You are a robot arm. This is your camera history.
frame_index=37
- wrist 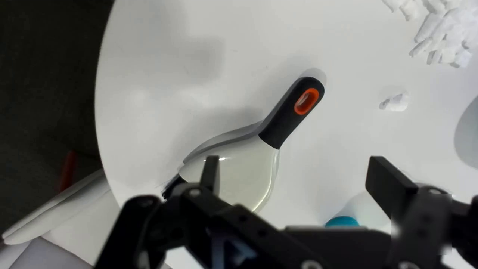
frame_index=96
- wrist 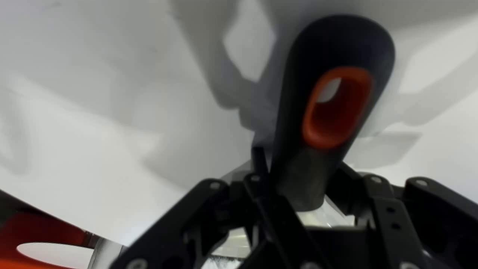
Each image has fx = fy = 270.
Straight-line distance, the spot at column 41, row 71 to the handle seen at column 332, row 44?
They're about 12.6 cm apart.
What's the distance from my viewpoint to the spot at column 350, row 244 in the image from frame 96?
Looks like 8.9 cm.
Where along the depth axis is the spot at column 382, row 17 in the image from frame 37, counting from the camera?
Approximately 31.7 cm.
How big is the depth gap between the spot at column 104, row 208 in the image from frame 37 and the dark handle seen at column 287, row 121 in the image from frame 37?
It's 48.8 cm farther away.
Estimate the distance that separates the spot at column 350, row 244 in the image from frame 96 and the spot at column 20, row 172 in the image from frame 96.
It comes to 23.0 cm.
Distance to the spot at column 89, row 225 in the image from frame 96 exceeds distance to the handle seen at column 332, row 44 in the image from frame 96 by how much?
Approximately 20.8 cm.
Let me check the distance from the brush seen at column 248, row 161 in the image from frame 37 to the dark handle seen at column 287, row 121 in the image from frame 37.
About 8.0 cm apart.
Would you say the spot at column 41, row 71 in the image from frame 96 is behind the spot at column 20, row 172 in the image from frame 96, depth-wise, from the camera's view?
No.
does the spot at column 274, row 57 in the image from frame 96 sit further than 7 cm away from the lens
Yes.
